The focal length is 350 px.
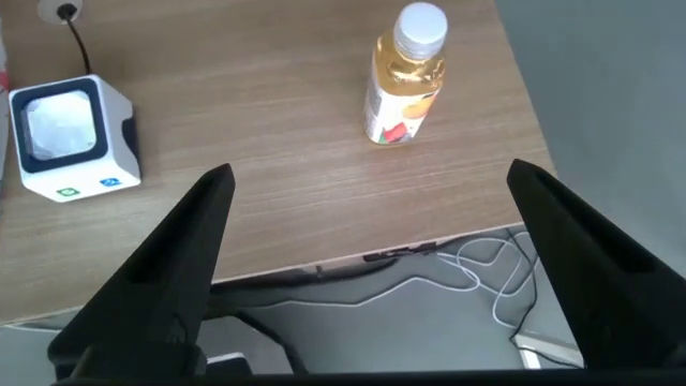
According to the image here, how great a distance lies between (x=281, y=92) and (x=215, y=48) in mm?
111

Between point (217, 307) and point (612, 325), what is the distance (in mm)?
1098

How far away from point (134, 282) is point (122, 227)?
1.218 feet

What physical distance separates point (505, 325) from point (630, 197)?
0.660m

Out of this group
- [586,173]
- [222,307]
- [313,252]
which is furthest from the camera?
[586,173]

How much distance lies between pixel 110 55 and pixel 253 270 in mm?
343

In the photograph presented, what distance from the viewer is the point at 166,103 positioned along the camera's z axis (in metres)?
0.433

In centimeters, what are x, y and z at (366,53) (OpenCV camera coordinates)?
(3.3, -18.4, 46.5)

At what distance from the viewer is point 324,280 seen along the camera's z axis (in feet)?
3.534

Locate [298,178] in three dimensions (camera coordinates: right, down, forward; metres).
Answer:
(-0.050, -0.015, 0.412)

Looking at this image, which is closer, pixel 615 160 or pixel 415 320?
pixel 415 320

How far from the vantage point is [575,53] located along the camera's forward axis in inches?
54.47

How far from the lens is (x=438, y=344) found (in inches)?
40.83

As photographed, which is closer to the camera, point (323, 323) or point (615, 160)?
point (323, 323)

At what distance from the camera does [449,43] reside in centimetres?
47.5

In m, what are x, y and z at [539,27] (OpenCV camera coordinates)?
(0.814, -0.670, 1.413)

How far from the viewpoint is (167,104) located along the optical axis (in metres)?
0.433

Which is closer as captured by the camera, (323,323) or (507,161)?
(507,161)

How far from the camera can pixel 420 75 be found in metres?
0.292

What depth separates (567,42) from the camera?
139.9 cm

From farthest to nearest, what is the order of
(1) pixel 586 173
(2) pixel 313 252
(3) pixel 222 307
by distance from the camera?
1. (1) pixel 586 173
2. (3) pixel 222 307
3. (2) pixel 313 252

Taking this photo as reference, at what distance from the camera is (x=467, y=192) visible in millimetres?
420

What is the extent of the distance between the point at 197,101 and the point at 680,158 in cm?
164.0
